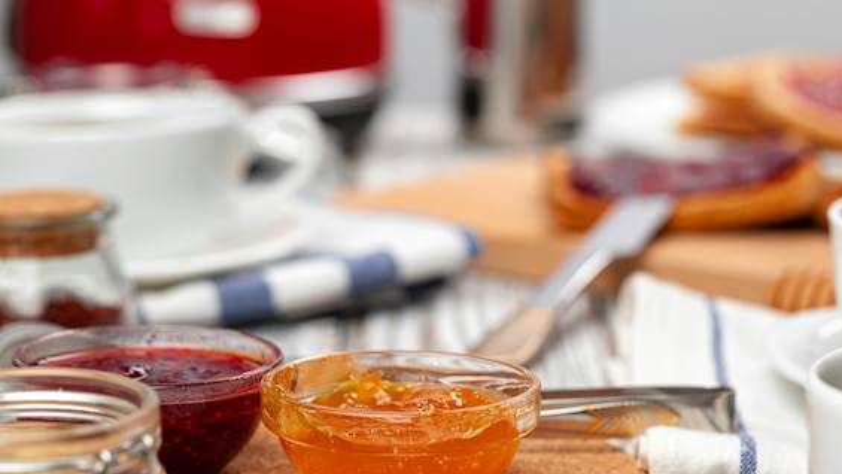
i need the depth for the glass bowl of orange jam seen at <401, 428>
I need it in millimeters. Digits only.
783
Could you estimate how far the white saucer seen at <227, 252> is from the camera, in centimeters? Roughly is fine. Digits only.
113
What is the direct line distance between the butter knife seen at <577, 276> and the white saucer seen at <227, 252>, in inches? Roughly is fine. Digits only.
7
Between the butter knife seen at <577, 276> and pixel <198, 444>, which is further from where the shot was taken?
butter knife seen at <577, 276>
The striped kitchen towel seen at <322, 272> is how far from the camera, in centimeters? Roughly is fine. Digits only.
112
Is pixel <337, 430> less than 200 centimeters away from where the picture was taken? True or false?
True
